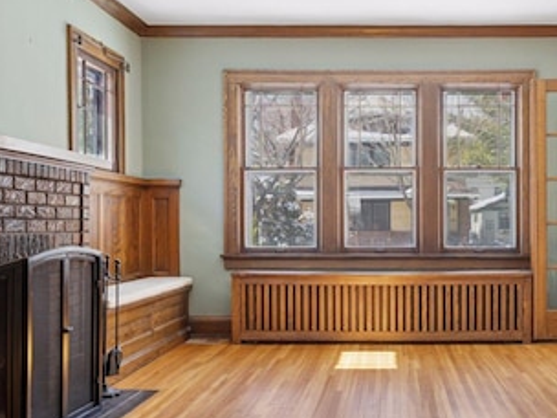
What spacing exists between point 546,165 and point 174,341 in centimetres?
366

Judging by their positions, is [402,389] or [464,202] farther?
[464,202]

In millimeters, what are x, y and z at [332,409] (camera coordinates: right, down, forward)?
(314, 1150, 4017)

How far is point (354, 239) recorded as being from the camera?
22.0ft

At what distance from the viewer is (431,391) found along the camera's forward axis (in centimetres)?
437

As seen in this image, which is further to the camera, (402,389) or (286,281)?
(286,281)

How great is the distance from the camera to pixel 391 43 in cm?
660

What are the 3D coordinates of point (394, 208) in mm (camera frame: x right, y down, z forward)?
(1116, -9, 6674)

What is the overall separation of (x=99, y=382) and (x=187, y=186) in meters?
2.85

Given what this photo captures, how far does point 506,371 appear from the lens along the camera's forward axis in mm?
4921

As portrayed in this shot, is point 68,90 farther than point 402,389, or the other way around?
point 68,90

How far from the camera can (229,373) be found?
518cm

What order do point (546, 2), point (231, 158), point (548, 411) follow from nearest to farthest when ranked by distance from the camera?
point (548, 411) → point (546, 2) → point (231, 158)

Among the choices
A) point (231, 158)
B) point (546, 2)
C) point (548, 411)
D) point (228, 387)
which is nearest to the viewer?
point (548, 411)

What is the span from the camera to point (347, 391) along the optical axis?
447 cm

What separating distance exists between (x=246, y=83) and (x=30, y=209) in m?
3.18

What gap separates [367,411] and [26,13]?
3.30m

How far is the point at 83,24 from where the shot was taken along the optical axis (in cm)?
571

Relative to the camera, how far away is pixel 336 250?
662 cm

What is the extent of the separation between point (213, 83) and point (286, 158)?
3.17 ft

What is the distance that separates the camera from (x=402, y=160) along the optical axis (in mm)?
6656

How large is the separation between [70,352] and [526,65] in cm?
472

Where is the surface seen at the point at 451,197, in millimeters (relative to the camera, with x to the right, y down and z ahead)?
(1652, -115, 6593)
